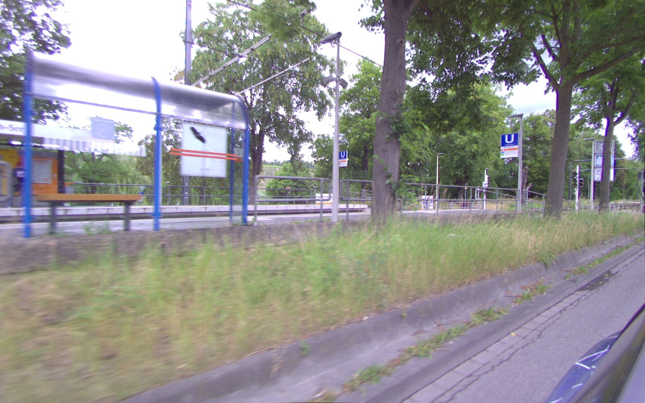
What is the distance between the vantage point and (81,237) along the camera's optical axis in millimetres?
4257

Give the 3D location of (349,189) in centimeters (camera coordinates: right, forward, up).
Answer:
(70, 754, 17)

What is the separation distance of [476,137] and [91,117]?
33692 millimetres

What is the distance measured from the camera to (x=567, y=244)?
7.09 m

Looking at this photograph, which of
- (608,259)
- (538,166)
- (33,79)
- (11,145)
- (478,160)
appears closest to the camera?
(33,79)

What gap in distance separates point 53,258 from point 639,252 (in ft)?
45.2

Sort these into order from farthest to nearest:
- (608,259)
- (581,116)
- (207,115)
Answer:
(581,116), (608,259), (207,115)

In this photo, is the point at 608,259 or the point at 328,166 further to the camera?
the point at 328,166

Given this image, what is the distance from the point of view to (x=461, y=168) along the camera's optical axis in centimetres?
3508

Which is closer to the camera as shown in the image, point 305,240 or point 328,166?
point 305,240

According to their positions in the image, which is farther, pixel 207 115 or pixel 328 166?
pixel 328 166

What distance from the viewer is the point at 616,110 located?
15.7 metres

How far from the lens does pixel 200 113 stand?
5499 millimetres

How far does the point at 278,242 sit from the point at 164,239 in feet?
6.58

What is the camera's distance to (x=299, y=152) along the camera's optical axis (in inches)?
958

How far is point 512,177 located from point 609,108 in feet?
119

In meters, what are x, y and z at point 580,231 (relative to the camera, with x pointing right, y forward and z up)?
(6.12, 7.77, -0.77)

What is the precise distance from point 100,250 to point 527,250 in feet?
21.8

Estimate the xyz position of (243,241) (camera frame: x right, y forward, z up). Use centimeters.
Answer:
(-124, 556, -71)

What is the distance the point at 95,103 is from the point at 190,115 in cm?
128

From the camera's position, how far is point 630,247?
9.67 m

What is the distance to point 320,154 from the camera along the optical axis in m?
25.5

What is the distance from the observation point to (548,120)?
49.2 m
